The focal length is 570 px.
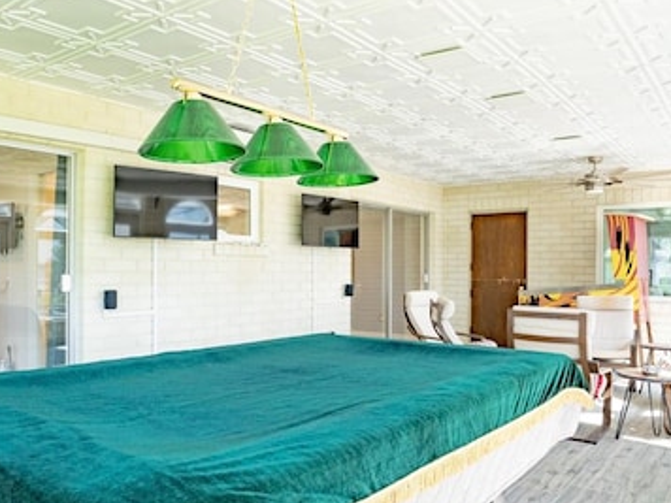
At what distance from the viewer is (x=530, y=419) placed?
2.77m

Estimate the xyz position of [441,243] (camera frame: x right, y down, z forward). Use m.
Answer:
(1.68, -0.11, 9.91)

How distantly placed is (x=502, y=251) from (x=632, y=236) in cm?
174

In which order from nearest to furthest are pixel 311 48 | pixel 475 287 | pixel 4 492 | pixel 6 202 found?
pixel 4 492, pixel 311 48, pixel 6 202, pixel 475 287

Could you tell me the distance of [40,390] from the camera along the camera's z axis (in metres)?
2.09

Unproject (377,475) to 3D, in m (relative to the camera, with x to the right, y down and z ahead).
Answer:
(0.11, 0.63, 1.64)

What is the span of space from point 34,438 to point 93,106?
3.69m

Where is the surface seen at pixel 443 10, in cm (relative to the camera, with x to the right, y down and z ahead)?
(55, -128, 323)

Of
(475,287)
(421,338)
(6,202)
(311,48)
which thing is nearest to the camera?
(311,48)

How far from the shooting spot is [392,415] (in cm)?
189

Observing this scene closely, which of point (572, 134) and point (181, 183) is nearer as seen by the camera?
point (181, 183)

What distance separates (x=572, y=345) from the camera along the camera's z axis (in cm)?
531

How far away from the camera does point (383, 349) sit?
3.72m

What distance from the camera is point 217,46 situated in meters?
3.56

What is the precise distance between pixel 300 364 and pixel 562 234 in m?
7.01

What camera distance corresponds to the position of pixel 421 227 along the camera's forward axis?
32.0 feet

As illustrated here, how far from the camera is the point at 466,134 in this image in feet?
20.3

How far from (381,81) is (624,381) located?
548cm

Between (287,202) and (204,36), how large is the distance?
10.7ft

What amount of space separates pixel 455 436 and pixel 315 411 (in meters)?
0.51

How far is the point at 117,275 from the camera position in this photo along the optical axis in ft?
15.2

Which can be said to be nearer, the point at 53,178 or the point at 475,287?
the point at 53,178

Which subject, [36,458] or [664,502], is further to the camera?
[664,502]
